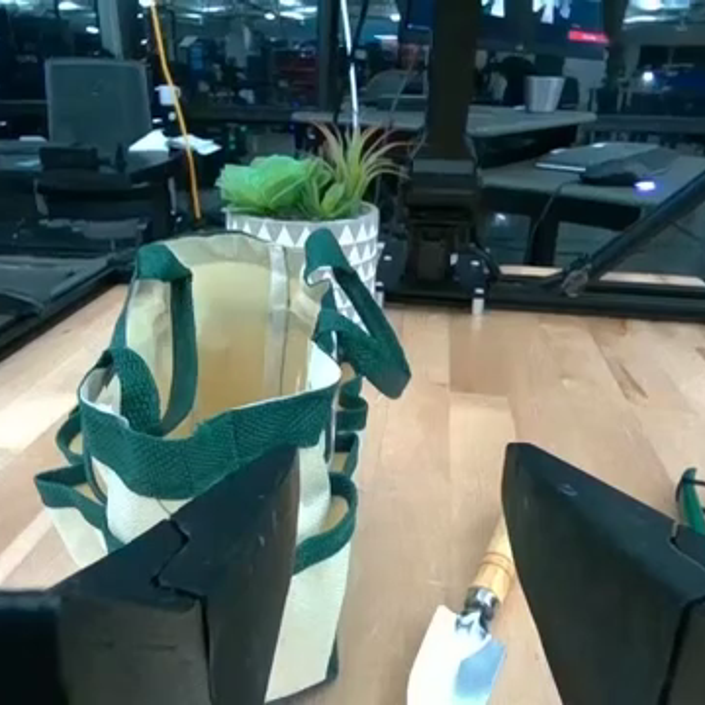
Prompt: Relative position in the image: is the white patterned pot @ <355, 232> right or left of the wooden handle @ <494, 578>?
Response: left

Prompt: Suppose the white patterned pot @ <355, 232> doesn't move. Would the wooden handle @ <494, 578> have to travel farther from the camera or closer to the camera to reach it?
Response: farther

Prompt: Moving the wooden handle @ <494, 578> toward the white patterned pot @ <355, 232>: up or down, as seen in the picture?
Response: up

